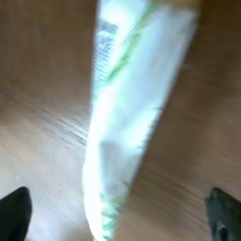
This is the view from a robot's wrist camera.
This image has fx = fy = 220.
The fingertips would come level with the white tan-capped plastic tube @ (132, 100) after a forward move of 1.6 in.
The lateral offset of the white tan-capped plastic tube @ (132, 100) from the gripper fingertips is 0.3 in right.
